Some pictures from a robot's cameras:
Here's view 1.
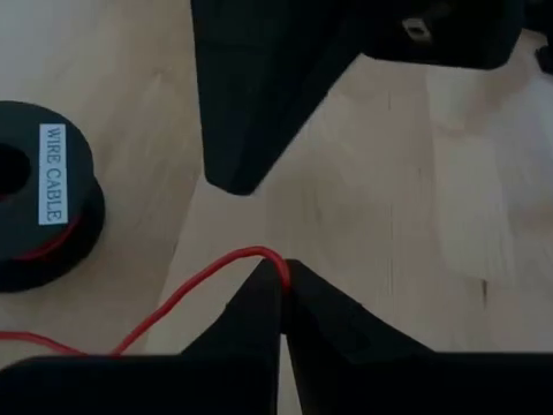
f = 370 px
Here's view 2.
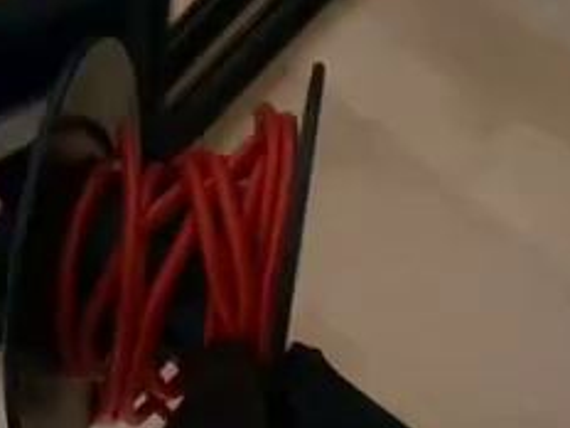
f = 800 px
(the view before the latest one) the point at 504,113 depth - 10.8 in
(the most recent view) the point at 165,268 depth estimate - 4.4 in
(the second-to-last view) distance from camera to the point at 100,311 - 5.7 in
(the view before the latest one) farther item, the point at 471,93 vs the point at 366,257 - the point at 471,93
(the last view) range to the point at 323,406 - 3.4 in
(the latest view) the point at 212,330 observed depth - 4.2 in
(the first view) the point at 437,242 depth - 8.0 in
